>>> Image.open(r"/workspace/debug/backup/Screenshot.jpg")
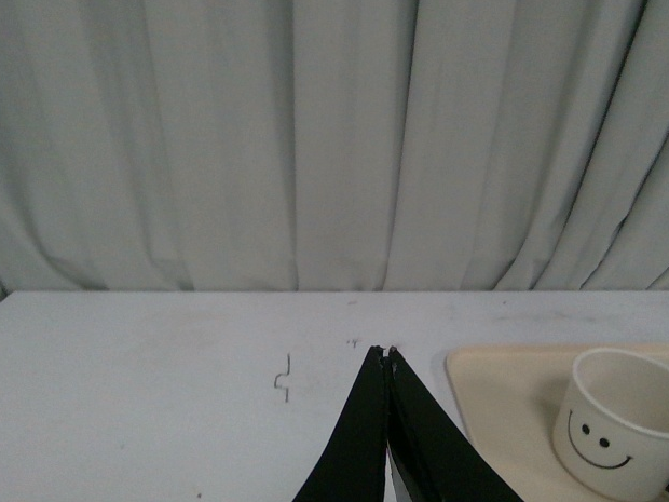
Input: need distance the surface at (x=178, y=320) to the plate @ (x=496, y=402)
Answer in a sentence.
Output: The distance separating the surface at (x=178, y=320) and the plate @ (x=496, y=402) is roughly 386 millimetres.
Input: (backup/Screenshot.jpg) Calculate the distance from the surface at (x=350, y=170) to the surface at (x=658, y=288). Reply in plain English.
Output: Straight-line distance, the surface at (x=350, y=170) to the surface at (x=658, y=288): 505 millimetres.
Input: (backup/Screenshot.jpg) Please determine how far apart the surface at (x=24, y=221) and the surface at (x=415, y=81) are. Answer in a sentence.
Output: The distance of the surface at (x=24, y=221) from the surface at (x=415, y=81) is about 492 millimetres.
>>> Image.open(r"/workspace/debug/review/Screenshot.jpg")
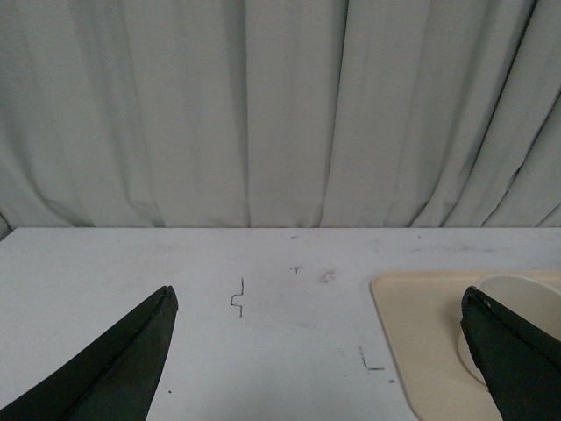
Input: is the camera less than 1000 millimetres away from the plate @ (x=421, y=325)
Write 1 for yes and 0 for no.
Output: 1
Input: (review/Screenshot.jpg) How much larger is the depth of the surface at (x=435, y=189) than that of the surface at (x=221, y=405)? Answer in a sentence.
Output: From the camera, the surface at (x=435, y=189) is more distant than the surface at (x=221, y=405) by 231 millimetres.
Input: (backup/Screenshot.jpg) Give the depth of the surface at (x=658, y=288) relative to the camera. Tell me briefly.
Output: The surface at (x=658, y=288) is at a depth of 629 millimetres.
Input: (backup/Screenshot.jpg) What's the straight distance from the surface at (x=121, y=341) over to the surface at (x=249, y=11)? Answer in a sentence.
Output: The distance of the surface at (x=121, y=341) from the surface at (x=249, y=11) is about 390 millimetres.
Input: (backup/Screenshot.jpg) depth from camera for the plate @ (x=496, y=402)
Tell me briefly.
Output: The plate @ (x=496, y=402) is at a depth of 435 millimetres.
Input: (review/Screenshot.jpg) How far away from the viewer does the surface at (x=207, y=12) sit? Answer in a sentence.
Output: Relative to the camera, the surface at (x=207, y=12) sits at a depth of 403 millimetres.
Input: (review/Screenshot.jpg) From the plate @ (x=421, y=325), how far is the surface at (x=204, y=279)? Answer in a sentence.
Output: The actual distance between the plate @ (x=421, y=325) and the surface at (x=204, y=279) is close to 289 millimetres.
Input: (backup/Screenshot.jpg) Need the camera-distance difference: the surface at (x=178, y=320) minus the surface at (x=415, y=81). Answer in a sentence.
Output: The surface at (x=178, y=320) is more remote from the camera than the surface at (x=415, y=81) by 107 millimetres.
